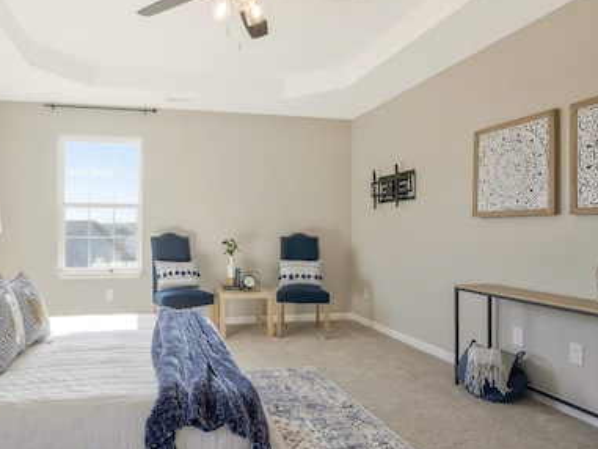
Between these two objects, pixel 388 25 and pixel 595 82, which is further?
pixel 388 25

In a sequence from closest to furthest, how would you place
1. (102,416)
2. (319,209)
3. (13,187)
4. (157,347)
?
(102,416), (157,347), (13,187), (319,209)

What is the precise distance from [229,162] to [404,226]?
2081 millimetres

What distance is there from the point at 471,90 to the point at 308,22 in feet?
4.73

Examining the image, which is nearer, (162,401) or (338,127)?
(162,401)

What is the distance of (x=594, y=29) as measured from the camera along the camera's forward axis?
2.89 m

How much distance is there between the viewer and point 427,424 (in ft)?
8.93

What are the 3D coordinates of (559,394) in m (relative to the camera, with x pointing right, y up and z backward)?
(1.62, -1.09, -3.09)

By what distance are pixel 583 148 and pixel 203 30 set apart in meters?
2.72

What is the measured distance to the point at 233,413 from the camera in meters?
1.39

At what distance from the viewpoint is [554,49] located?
10.2 ft

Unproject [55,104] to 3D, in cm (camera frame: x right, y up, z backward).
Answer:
(-270, 134, -440)

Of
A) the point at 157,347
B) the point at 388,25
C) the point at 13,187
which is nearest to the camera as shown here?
the point at 157,347

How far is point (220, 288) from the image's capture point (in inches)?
188

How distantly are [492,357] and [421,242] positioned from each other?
4.64 feet

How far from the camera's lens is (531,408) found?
3.06 meters

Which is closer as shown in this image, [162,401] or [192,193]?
[162,401]

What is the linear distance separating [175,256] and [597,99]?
3682mm

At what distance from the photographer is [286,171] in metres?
5.35

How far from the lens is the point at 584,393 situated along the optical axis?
2935 millimetres

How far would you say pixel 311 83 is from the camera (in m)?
4.49

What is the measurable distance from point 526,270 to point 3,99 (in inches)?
201

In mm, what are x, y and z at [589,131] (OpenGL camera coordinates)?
(1683, 556, -2912)
